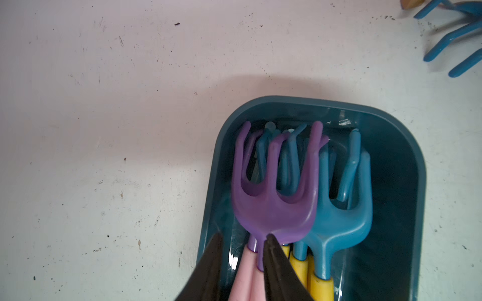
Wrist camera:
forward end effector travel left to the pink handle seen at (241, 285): 19 millimetres
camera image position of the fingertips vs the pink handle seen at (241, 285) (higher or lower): higher
